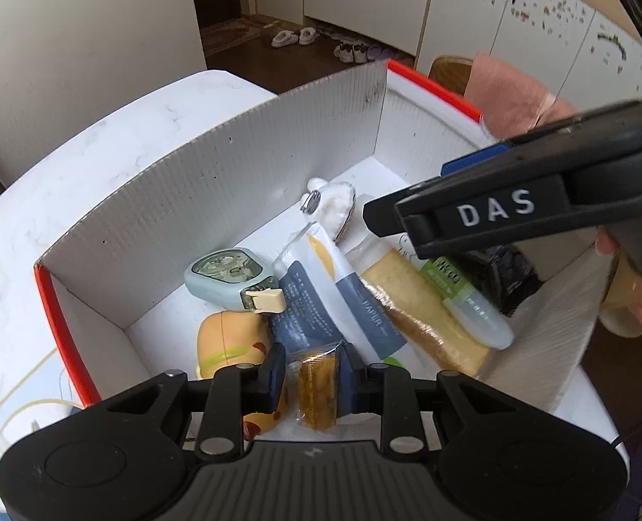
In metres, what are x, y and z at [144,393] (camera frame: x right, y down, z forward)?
(-0.051, 0.038, 0.077)

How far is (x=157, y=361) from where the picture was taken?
203 millimetres

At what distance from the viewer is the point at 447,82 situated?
1.516 feet

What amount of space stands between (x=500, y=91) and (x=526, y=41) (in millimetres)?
1246

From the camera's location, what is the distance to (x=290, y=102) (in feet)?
0.625

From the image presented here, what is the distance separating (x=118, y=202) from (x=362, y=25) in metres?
2.205

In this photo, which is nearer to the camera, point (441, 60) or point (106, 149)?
point (106, 149)

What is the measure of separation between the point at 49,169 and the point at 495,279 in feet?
1.660

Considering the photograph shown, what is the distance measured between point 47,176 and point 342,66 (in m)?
1.983

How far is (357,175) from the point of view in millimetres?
295

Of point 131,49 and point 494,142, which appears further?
point 131,49

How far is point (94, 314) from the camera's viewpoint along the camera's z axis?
169mm

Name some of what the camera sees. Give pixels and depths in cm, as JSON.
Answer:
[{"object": "box", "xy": [212, 167], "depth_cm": 18.3}, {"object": "small wrapped snack", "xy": [316, 385], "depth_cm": 13.7}]

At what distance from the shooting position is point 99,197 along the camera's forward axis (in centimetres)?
28.1

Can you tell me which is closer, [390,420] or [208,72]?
[390,420]

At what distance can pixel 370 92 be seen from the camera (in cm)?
23.4

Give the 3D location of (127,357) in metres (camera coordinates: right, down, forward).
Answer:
(-0.124, 0.061, 0.173)

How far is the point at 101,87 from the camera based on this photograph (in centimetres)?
79.3
